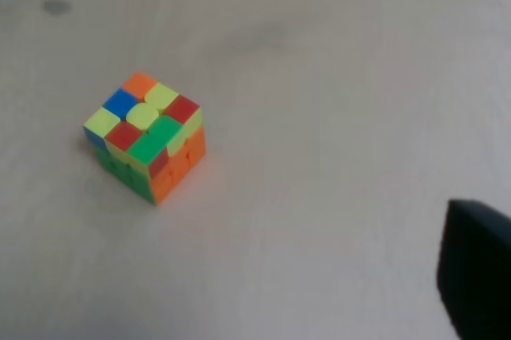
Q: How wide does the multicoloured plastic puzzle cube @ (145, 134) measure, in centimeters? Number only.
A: 7.5
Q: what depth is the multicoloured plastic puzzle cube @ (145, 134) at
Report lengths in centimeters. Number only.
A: 37.6
